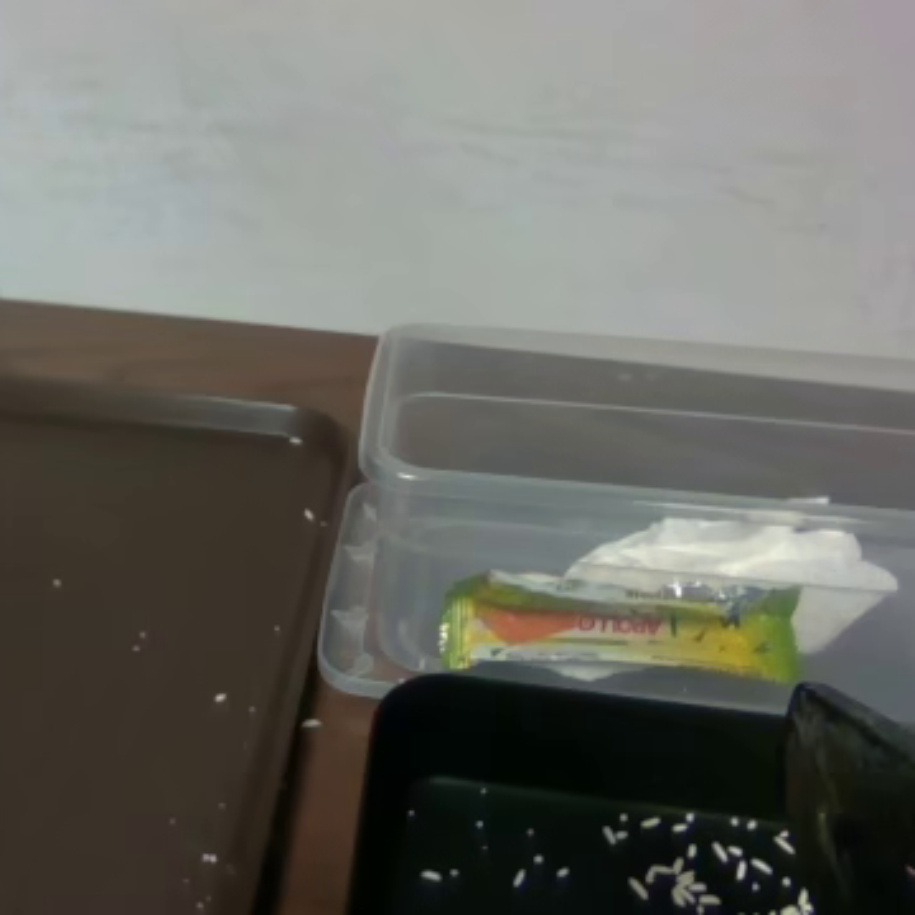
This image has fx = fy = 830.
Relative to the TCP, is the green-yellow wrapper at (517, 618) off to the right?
yes
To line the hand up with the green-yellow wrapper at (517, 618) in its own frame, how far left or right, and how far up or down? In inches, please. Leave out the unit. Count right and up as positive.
2.3, -4.5
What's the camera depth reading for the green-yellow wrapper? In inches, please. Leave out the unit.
12.2
